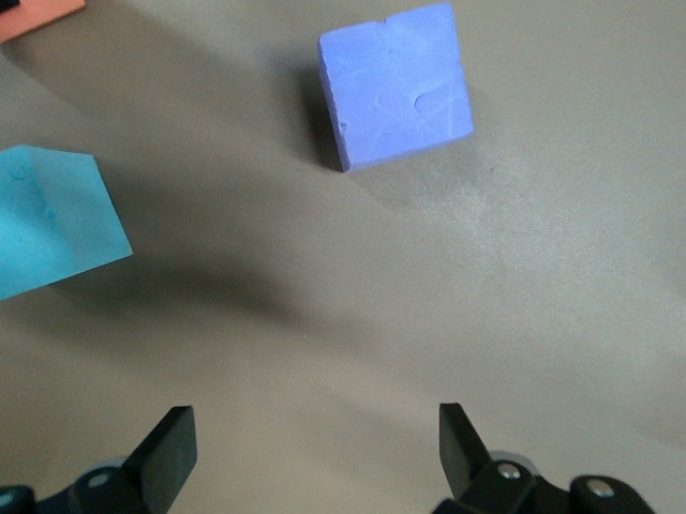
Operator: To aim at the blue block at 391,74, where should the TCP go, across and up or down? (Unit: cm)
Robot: 3.2 centimeters to the right and 13.9 centimeters up
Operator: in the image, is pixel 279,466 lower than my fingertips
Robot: yes
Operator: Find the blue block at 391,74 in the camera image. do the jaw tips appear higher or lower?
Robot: lower
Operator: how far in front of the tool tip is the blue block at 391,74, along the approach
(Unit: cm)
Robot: 3.7 centimeters
